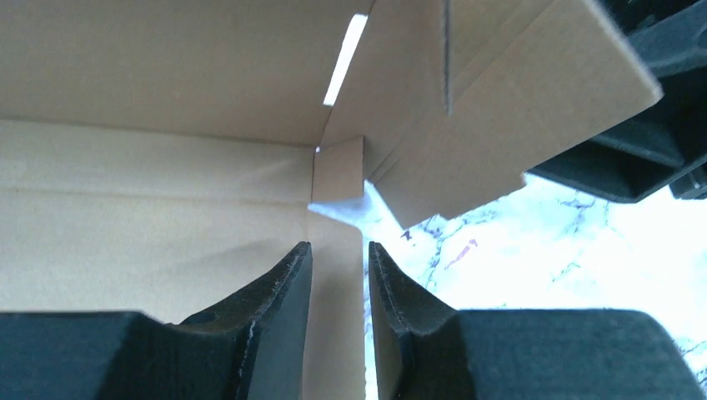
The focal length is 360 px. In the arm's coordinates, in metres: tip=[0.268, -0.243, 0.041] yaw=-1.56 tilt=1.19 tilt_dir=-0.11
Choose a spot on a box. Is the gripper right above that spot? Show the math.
Box: pixel (167, 121)
Going straight down, the gripper lands at: (327, 257)
Error right in the picture ≈ -0.073 m
Error up in the picture ≈ 0.054 m
Picture right, in the arm's axes = (cos(yaw), sin(yaw)) = (cos(-1.56), sin(-1.56)) = (0.011, -1.000)
Picture up, in the arm's axes = (-sin(yaw), cos(yaw)) = (1.000, 0.011)
Move = error right × picture right + error up × picture up = -0.073 × (0.011, -1.000) + 0.054 × (1.000, 0.011) = (0.053, 0.074) m
Goal = tip + move = (0.268, -0.243) + (0.053, 0.074) = (0.321, -0.169) m
Length of the move = √(0.053² + 0.074²) = 0.091 m
Lined up (within 0.02 m)? 0.091 ≥ 0.02, so no
